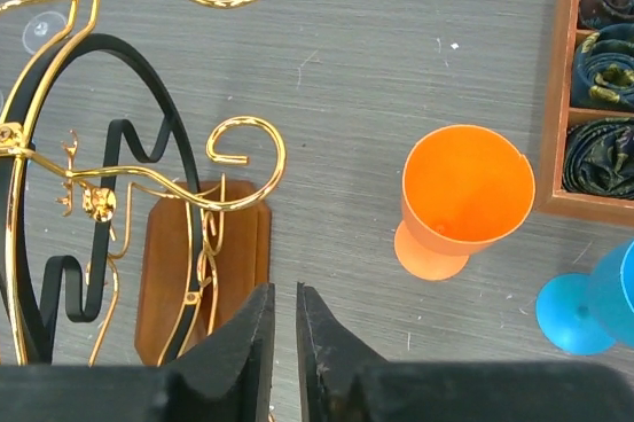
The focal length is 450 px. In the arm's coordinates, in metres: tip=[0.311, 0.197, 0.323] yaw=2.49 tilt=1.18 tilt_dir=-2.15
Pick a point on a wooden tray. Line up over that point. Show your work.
Wooden tray: at (555, 201)
Spot straight below the gripper: (341, 351)
Offset right in the image ≈ 0.201 m
Offset up in the image ≈ 0.128 m
Image right, in the arm's axes = (cos(yaw), sin(yaw)) = (cos(2.49), sin(2.49)) = (-0.795, 0.606)
Image up, in the arm's axes = (-sin(yaw), cos(yaw)) = (-0.606, -0.795)
Move = offset right * image right + offset up * image up = 0.201 * (-0.795, 0.606) + 0.128 * (-0.606, -0.795) = (-0.237, 0.020) m
Target = tip + move = (0.311, 0.197) + (-0.237, 0.020) = (0.074, 0.217) m
Distance to move = sqrt((-0.237)^2 + 0.020^2) = 0.238 m
Lined up before moving (within 0.02 m)? 0.238 >= 0.02, so no
